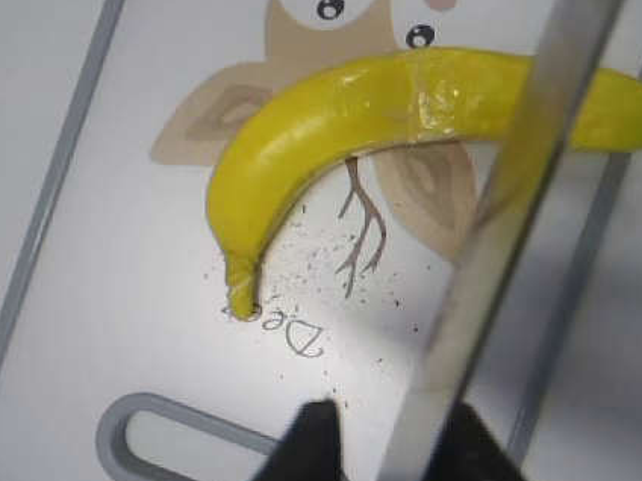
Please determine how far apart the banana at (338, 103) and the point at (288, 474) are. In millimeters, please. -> 192 millimetres or so.
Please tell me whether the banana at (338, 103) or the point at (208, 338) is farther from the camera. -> The point at (208, 338) is the farther one.
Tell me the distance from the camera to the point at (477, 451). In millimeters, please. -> Roughly 97 millimetres from the viewpoint.
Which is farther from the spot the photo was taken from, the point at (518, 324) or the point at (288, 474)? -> The point at (518, 324) is farther.
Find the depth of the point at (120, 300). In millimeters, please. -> 317 millimetres from the camera.
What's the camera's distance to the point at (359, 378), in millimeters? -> 301 millimetres or so.
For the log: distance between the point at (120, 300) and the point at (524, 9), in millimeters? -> It's about 201 millimetres.
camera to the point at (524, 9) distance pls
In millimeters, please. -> I'd estimate 289 millimetres.
